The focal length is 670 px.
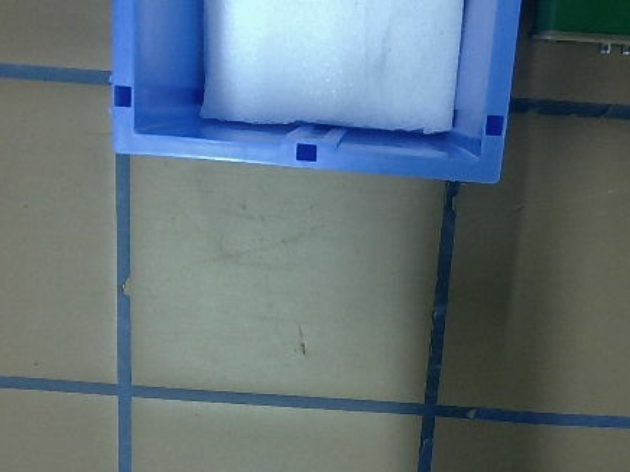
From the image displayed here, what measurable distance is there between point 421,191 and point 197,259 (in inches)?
6.72

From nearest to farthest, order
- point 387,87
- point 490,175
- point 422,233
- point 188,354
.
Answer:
point 490,175
point 387,87
point 422,233
point 188,354

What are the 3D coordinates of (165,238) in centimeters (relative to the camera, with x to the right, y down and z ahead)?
(-10.8, 0.2, 49.5)

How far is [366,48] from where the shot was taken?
43.5 cm

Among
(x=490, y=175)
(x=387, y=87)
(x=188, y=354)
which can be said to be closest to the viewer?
(x=490, y=175)

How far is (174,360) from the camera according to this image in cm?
51.5

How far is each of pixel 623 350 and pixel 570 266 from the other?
0.263ft

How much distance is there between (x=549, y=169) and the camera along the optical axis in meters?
0.466

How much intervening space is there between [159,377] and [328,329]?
0.136 m

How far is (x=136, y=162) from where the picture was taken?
1.591ft

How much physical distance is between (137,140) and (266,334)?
211 mm

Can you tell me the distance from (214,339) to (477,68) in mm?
277

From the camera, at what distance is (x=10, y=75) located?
18.83 inches

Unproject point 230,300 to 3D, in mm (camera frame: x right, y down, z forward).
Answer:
(-63, 49, 502)

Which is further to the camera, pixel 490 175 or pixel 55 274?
pixel 55 274

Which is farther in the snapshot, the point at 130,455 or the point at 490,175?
the point at 130,455

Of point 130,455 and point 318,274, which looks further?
point 130,455

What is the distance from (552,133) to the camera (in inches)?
18.12

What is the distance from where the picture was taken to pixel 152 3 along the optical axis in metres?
0.359

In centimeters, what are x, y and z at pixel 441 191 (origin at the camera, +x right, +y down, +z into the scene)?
(9.0, -3.2, 47.4)

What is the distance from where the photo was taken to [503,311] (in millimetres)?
489

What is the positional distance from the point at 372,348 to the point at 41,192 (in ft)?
0.873

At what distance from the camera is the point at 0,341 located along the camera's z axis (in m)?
0.521
